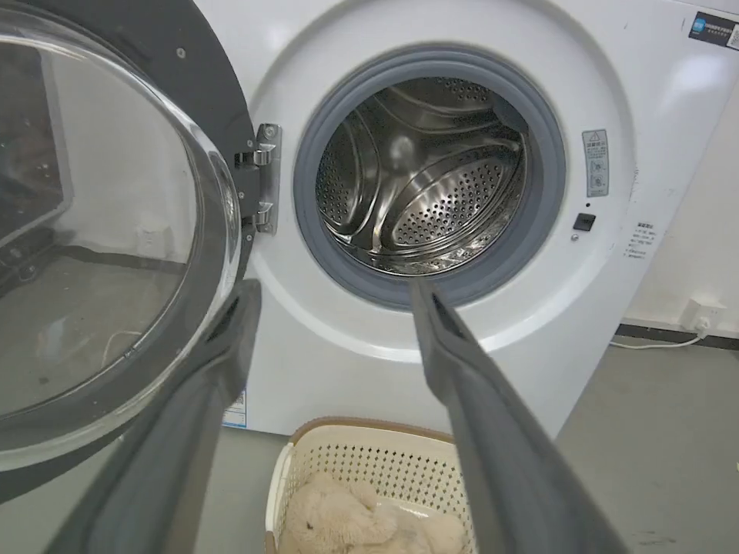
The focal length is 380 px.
Looking at the surface at (284, 286) and the surface at (433, 207), what sits nearer the lens is the surface at (284, 286).
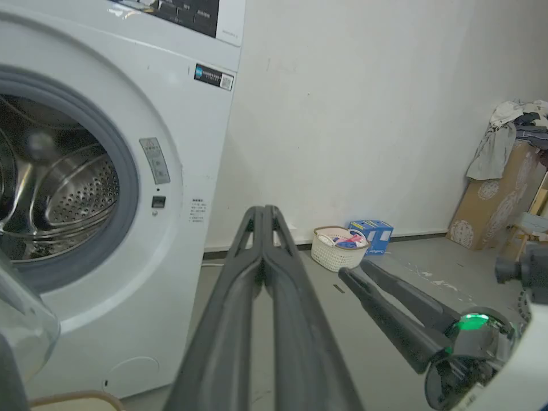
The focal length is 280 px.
Looking at the surface at (207, 98) and the surface at (268, 36), what sits nearer the lens is the surface at (207, 98).
